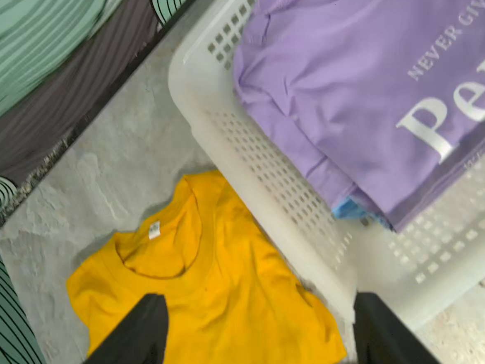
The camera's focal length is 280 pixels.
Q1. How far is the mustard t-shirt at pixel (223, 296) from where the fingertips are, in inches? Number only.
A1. 9.3

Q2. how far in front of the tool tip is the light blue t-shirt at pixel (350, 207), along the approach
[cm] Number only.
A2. 15.0

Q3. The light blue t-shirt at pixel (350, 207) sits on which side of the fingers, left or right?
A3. right

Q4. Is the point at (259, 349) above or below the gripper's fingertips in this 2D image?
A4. below

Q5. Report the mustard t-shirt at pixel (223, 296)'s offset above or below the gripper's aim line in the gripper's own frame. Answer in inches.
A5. 7.3 down

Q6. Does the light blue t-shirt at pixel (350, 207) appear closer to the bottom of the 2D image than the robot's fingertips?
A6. no

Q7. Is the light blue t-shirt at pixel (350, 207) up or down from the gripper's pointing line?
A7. down

